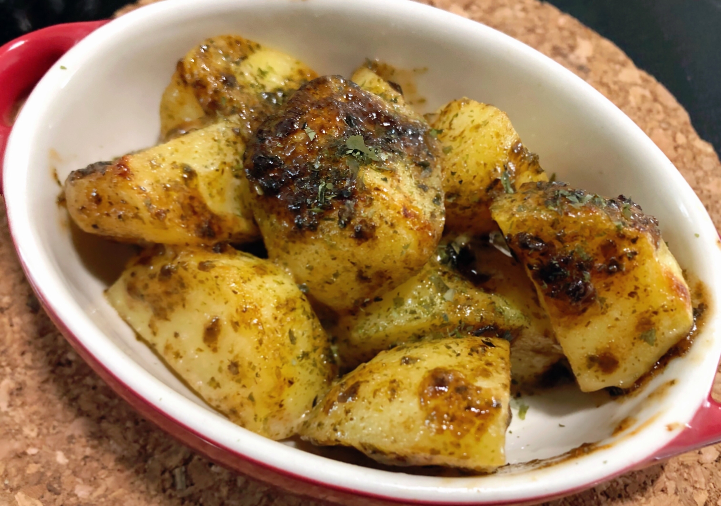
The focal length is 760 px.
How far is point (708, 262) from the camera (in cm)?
15.5
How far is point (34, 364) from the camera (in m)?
0.171
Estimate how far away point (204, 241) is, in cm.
15.5
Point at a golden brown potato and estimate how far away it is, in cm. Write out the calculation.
Location: (344, 191)
Edges: (310, 83), (379, 294)
Apparent size = √((379 - 310)² + (294 - 83)²) = 222 px
Real size ≈ 4.4 cm
Depth = focal length × real size / apparent size = 760 × 4.4 / 222 = 15.1 cm
